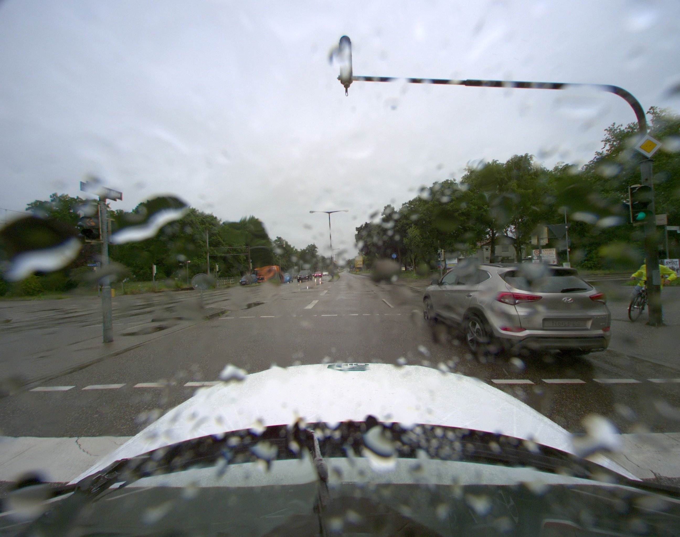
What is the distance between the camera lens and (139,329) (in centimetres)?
738

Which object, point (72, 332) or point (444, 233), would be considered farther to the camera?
point (444, 233)

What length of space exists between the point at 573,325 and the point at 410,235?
31378mm

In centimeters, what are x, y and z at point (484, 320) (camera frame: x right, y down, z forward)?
(220, 82, 399)

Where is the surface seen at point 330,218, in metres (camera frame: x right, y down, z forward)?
(-2.11, -6.98, 36.72)

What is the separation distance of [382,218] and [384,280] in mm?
15136

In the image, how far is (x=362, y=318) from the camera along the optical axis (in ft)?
25.4

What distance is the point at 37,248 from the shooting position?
34.9 meters

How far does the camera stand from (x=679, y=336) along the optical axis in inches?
197

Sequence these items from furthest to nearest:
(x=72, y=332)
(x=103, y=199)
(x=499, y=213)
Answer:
(x=499, y=213)
(x=72, y=332)
(x=103, y=199)

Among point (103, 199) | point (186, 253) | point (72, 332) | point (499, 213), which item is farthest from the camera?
point (186, 253)

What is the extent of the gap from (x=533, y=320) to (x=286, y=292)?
54.6 ft

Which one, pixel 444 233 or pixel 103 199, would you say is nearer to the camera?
pixel 103 199

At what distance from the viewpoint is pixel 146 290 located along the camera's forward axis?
32.3 meters

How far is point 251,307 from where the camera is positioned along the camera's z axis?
1070 cm

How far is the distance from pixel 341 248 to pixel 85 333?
3028 cm

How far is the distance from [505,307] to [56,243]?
57.0 m

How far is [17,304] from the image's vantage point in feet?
12.7

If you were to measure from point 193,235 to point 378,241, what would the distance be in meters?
35.9

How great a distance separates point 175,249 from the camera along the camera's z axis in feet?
159

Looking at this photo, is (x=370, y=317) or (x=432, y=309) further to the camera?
(x=370, y=317)

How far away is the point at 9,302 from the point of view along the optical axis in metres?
3.80

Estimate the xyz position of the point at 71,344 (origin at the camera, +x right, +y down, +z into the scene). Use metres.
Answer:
(-6.43, 1.80, 5.99)
